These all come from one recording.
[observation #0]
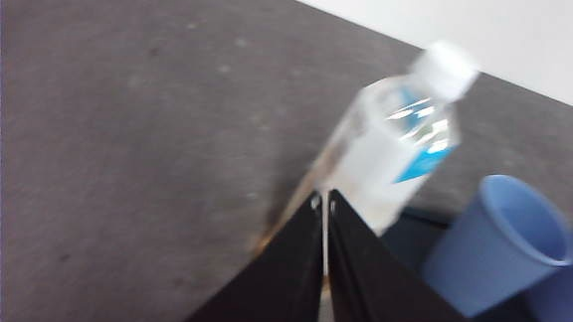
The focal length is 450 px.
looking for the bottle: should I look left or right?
right
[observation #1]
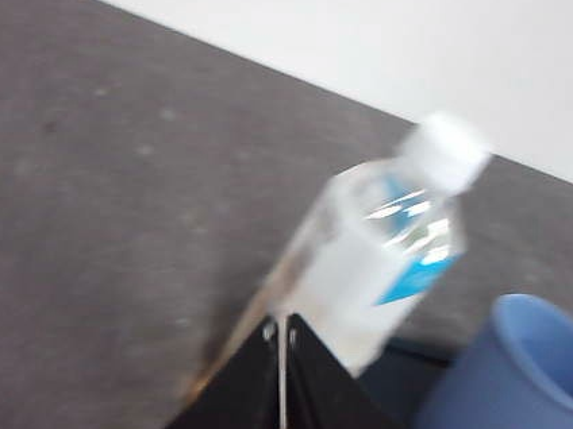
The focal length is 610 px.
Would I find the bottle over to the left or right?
right
